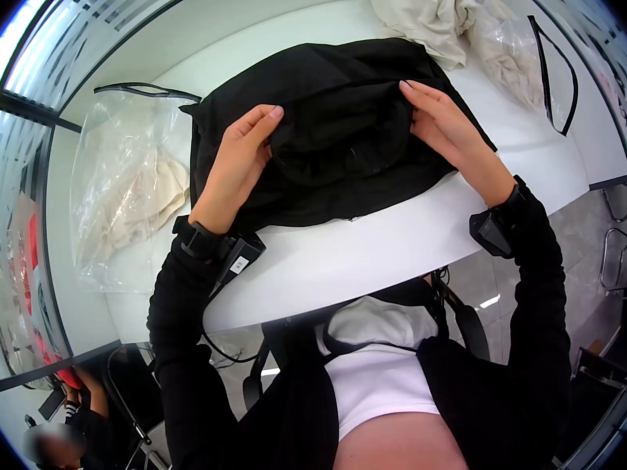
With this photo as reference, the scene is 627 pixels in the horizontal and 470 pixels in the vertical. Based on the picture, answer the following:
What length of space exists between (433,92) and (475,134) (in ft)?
0.210

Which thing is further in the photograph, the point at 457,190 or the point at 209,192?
the point at 457,190

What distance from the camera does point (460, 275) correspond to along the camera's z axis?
0.979 meters

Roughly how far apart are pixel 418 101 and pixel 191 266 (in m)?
0.297

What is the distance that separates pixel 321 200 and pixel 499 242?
0.731 feet

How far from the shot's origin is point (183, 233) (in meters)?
0.232

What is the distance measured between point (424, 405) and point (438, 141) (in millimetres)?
283

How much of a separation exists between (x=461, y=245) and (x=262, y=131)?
272 millimetres

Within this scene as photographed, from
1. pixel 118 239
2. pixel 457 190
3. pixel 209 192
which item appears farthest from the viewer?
pixel 118 239

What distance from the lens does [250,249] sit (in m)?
0.259

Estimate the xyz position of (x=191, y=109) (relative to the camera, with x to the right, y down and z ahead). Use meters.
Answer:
(-0.173, -0.178, 0.277)

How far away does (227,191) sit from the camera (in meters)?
0.224

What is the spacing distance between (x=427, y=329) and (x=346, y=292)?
207mm

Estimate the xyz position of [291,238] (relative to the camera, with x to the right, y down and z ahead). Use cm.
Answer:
(-2.7, 0.5, 29.2)

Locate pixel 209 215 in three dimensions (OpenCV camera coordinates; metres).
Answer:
(-0.105, -0.020, 0.226)

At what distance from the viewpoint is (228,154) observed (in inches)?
8.62

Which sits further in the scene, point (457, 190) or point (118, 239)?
point (118, 239)

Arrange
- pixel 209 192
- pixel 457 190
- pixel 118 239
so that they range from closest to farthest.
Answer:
pixel 209 192 < pixel 457 190 < pixel 118 239

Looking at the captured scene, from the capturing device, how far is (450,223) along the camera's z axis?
269mm

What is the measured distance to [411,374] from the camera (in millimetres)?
222

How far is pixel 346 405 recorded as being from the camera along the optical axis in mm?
197

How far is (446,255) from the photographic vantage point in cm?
27.2
